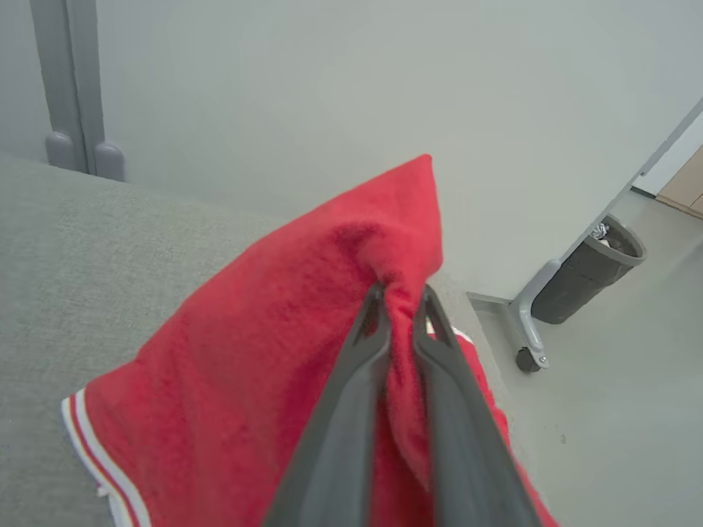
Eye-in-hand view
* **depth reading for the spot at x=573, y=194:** 74.3 centimetres
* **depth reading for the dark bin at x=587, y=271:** 96.5 centimetres
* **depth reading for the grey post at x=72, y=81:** 54.7 centimetres
